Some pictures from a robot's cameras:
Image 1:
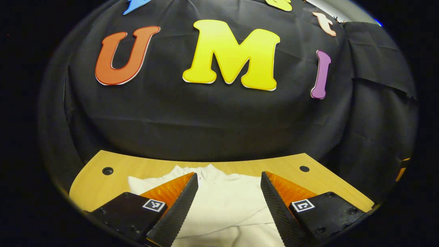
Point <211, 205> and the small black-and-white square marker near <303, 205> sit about 11.3in from each other.
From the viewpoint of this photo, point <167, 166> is 16.9in away.
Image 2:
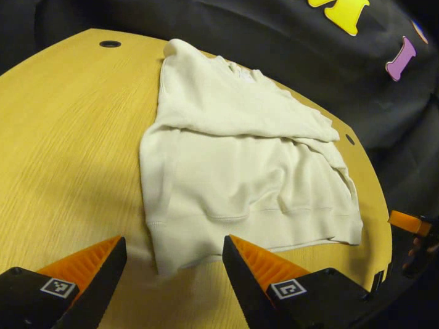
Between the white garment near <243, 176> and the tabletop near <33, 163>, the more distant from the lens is the white garment.
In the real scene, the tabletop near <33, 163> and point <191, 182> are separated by 6.5in, point to point.
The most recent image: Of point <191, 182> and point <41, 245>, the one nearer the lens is point <41, 245>.
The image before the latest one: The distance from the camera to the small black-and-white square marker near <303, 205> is 2.2in.
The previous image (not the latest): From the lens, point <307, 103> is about 18.4in away.
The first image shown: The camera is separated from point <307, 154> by 21.4in.
